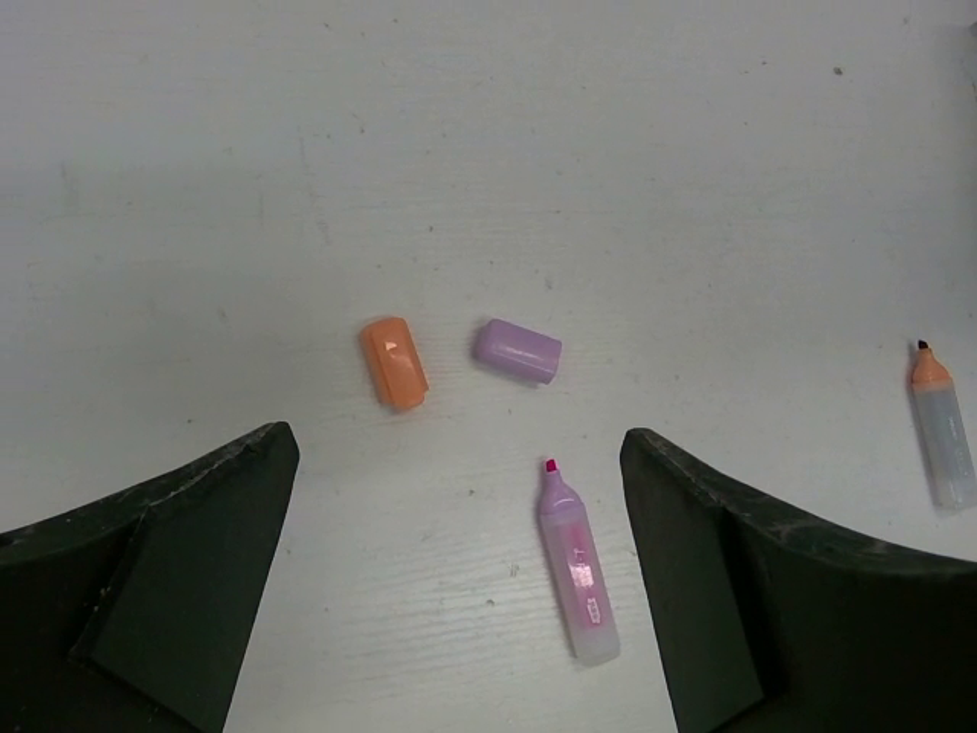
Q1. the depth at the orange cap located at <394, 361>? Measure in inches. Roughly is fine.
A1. 11 in.

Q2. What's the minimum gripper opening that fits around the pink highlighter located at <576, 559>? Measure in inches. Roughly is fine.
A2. 1 in.

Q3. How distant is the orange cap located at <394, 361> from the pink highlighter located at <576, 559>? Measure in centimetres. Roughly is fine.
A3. 13 cm.

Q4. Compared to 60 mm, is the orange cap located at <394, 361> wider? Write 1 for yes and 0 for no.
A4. 0

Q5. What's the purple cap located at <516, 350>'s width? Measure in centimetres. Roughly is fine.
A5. 3 cm.

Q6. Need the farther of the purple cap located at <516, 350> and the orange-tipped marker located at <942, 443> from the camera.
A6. The orange-tipped marker.

